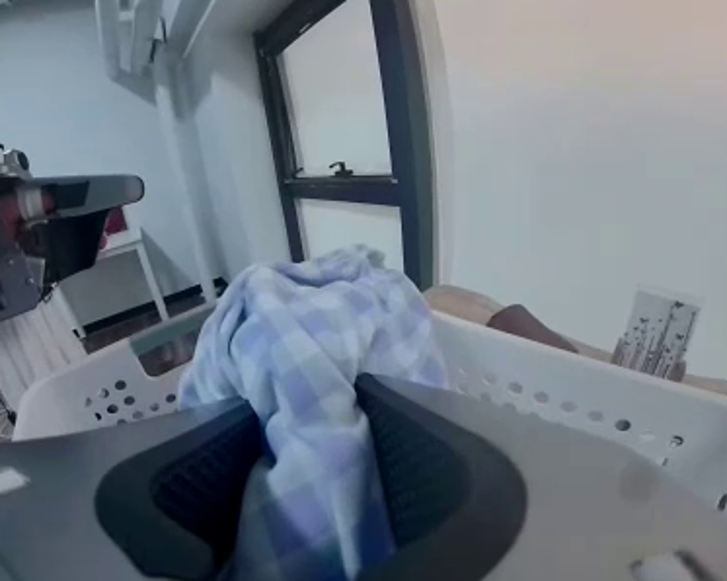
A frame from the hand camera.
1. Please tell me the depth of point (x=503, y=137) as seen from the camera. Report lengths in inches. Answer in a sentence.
Point (x=503, y=137) sits 28.7 inches from the camera.
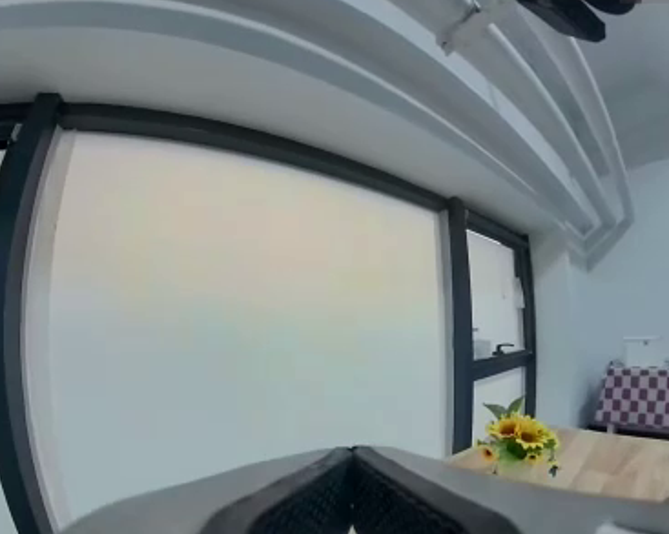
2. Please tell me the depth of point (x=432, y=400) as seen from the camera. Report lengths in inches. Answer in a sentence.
Point (x=432, y=400) sits 45.0 inches from the camera.
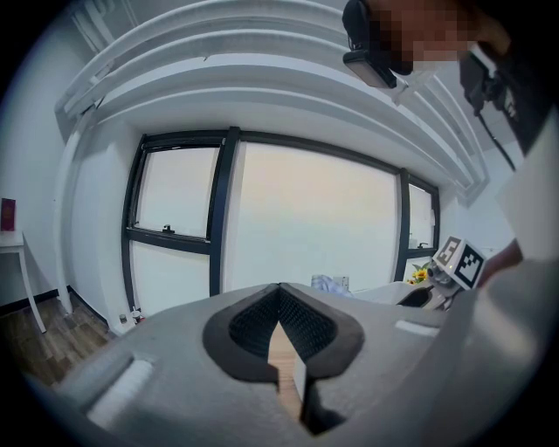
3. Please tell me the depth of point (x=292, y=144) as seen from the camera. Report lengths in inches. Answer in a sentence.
Point (x=292, y=144) sits 37.5 inches from the camera.
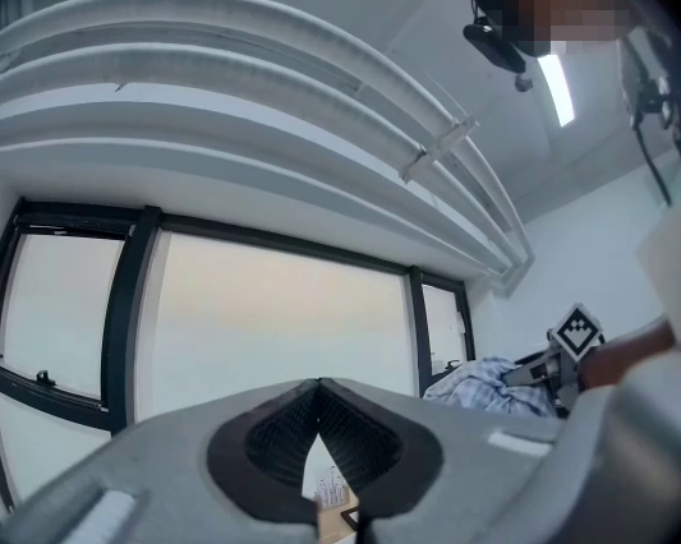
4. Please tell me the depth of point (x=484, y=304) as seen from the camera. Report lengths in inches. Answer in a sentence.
Point (x=484, y=304) sits 68.7 inches from the camera.
